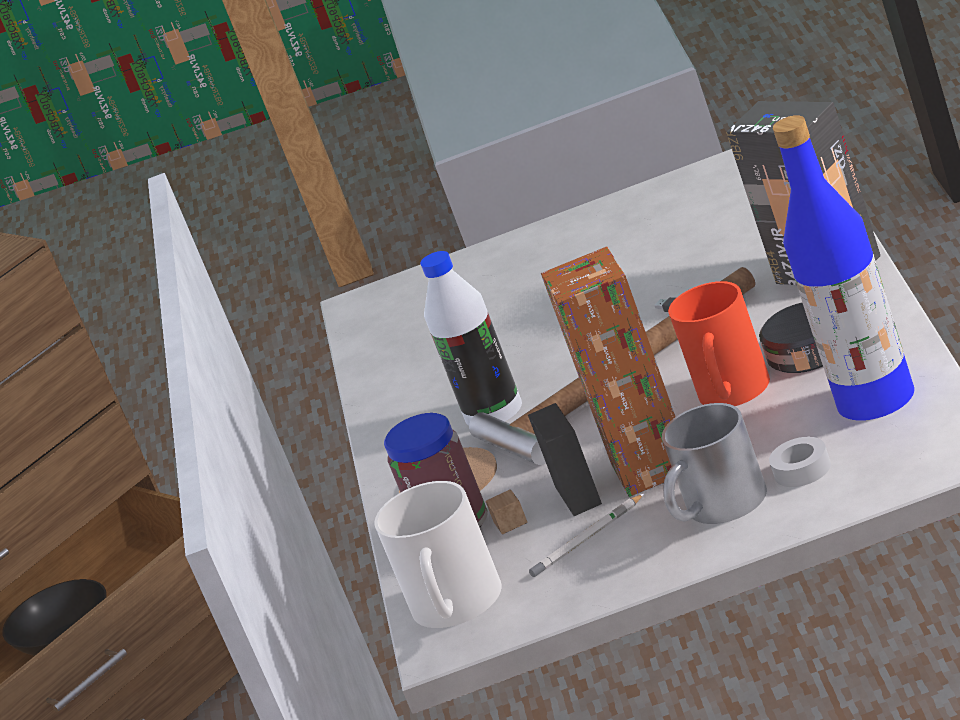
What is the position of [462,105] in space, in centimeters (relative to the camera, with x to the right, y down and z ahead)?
(-3.0, -43.9, 524.1)

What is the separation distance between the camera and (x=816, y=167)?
2764mm

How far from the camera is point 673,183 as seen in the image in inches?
135.14

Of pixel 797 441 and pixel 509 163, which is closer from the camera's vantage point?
pixel 797 441

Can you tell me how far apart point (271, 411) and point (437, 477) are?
2.425 metres

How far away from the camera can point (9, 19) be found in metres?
6.314

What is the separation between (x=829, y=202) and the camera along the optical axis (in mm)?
2771

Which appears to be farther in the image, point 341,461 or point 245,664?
point 341,461

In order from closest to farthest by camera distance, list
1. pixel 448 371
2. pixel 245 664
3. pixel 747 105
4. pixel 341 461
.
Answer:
pixel 245 664 → pixel 448 371 → pixel 341 461 → pixel 747 105

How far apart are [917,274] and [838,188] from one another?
1.912m

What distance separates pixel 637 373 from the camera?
2.829 meters

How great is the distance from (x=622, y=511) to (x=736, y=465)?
0.141m

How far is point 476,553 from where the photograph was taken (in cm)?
277.9

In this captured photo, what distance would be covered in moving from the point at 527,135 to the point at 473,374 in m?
2.047

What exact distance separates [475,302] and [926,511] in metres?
0.550

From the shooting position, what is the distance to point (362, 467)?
3105 millimetres

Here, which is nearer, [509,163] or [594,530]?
[594,530]

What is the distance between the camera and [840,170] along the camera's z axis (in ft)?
10.039

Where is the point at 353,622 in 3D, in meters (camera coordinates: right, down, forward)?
(-0.151, 0.314, 3.634)

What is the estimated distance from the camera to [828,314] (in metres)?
2.808

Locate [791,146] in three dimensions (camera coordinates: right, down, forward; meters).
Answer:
(0.282, -0.193, 2.748)

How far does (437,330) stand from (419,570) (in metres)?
0.357

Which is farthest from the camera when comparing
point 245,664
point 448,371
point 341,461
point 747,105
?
point 747,105
